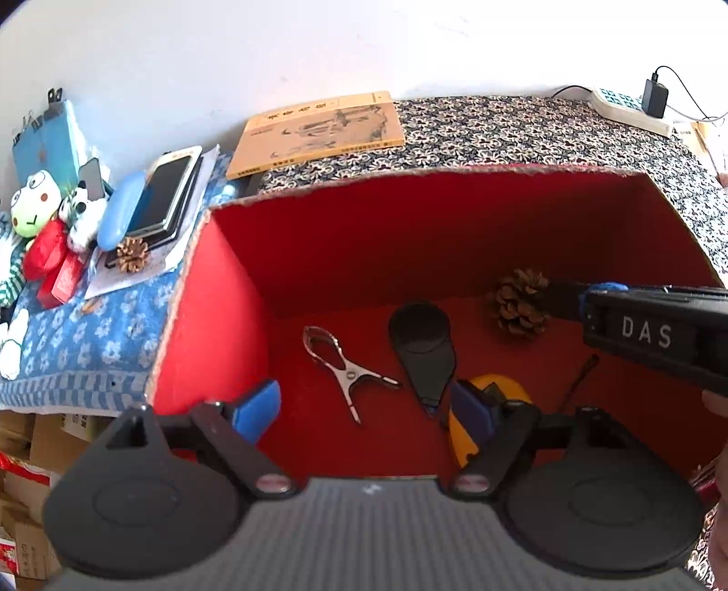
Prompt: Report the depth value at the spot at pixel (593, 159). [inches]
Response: ~14.1 inches

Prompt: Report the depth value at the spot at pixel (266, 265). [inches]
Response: ~8.6 inches

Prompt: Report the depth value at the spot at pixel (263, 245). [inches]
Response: ~8.0 inches

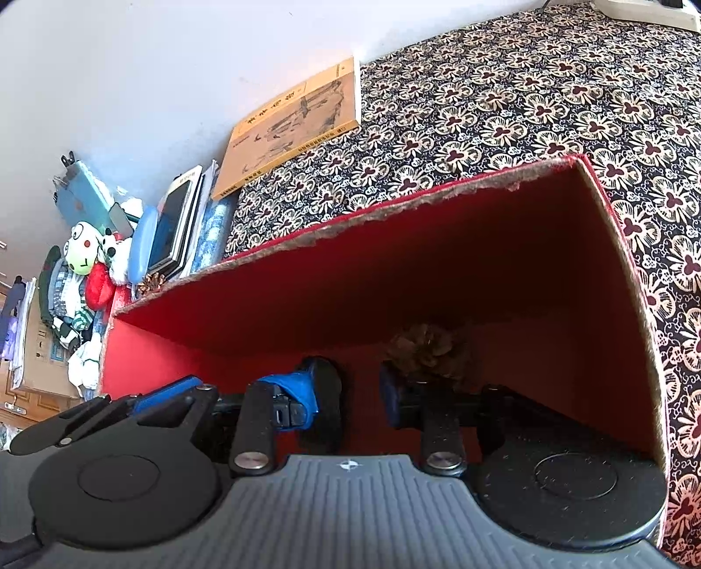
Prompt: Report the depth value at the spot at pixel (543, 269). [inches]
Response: ~4.6 inches

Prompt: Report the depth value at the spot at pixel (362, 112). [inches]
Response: ~13.6 inches

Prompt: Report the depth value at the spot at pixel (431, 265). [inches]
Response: ~4.8 inches

